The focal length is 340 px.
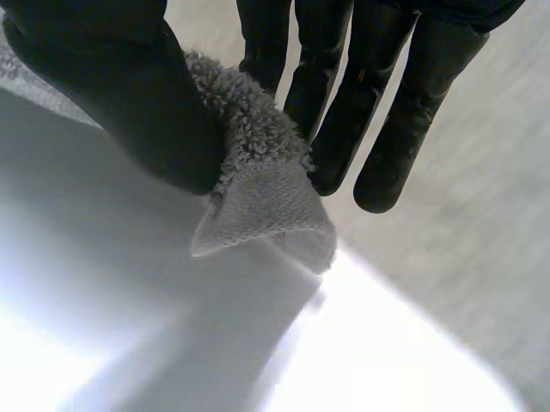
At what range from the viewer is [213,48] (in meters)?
0.62

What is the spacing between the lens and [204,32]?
62.6cm

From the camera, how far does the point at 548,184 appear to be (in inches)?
17.79
